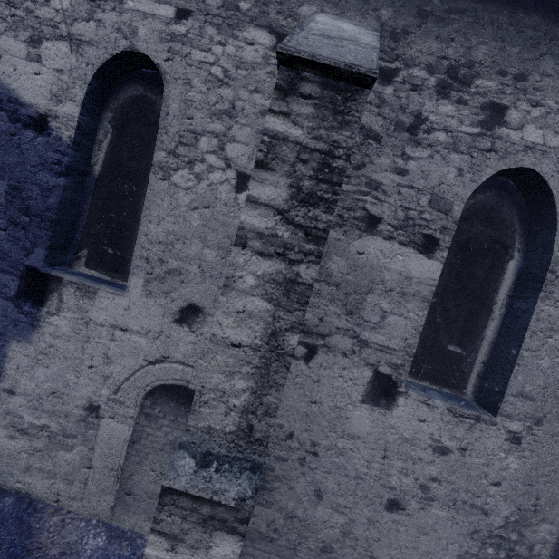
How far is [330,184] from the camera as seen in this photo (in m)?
1.99

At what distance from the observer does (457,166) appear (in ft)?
10.1

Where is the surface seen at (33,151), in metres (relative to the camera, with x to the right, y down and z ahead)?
(-2.79, -1.45, 3.24)

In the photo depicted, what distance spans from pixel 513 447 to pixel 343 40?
4.45 metres

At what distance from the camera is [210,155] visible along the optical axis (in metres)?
3.17

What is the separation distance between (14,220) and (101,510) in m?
3.62

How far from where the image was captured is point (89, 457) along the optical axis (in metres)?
3.51

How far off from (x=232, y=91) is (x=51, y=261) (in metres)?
2.89

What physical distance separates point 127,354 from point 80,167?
7.54ft

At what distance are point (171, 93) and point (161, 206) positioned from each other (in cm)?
122

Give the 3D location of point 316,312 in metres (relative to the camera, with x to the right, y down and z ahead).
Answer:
(0.42, 0.36, 3.26)

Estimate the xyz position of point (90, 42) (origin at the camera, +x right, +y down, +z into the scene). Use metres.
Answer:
(-2.07, -2.59, 3.12)

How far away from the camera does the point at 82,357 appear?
341 cm

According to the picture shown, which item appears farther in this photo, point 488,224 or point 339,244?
point 488,224

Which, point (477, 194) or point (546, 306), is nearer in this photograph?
point (546, 306)

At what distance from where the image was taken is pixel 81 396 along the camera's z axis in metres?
3.45

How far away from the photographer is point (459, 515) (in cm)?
339

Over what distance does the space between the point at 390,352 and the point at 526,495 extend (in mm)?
2260

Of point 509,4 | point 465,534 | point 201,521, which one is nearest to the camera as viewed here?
point 201,521

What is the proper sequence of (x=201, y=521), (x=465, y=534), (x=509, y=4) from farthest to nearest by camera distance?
(x=465, y=534), (x=509, y=4), (x=201, y=521)

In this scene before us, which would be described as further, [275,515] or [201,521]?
[275,515]

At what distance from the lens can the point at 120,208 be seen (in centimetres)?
359

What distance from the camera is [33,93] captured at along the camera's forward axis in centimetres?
319
